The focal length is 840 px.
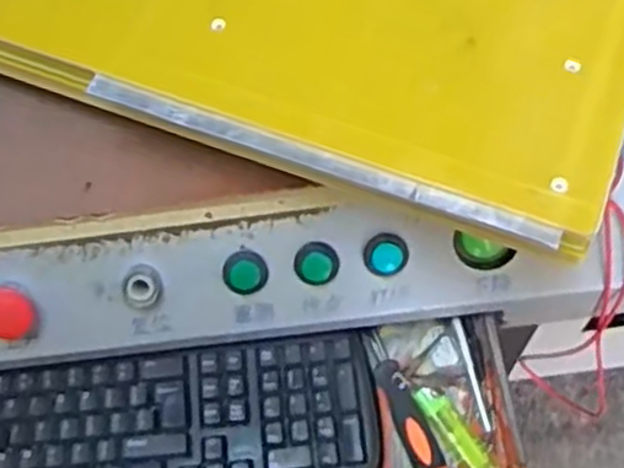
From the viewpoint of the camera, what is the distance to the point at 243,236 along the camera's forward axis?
1.951ft

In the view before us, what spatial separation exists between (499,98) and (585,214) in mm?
95

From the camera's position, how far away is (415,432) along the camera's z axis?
24.86 inches

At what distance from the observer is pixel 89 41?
532 mm

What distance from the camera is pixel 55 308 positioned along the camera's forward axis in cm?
61.1

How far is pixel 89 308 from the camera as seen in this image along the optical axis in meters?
0.612

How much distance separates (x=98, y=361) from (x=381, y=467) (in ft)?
0.761

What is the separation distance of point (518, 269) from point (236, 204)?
0.213m

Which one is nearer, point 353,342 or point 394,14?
point 394,14

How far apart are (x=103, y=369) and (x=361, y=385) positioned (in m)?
0.200

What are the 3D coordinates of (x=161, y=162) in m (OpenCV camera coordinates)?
(-0.106, -0.050, 0.586)

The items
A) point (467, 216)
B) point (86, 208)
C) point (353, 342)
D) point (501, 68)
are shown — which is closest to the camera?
point (467, 216)

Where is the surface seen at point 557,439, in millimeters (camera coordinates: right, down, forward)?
(393, 328, 1371)

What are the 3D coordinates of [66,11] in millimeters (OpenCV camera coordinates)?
(-161, -146, 537)

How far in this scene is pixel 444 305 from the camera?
62.6 centimetres

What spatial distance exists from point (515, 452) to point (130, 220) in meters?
0.336

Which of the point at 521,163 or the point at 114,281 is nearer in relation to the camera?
the point at 521,163

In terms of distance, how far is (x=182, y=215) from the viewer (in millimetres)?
589

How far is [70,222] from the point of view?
0.583m

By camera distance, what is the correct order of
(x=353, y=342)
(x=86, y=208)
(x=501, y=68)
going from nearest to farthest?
(x=501, y=68) < (x=86, y=208) < (x=353, y=342)

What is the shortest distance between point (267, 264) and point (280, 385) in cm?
10.6

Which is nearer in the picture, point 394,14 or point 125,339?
point 394,14

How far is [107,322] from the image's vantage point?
0.617 meters
